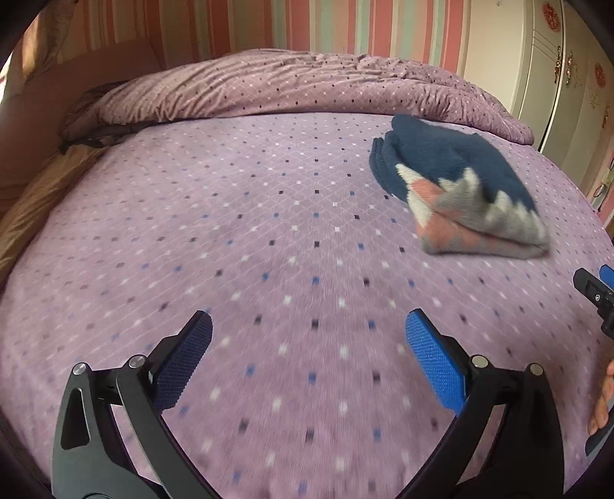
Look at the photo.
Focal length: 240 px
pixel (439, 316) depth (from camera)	208 mm.
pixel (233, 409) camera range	153 mm.
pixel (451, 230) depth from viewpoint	242 mm.
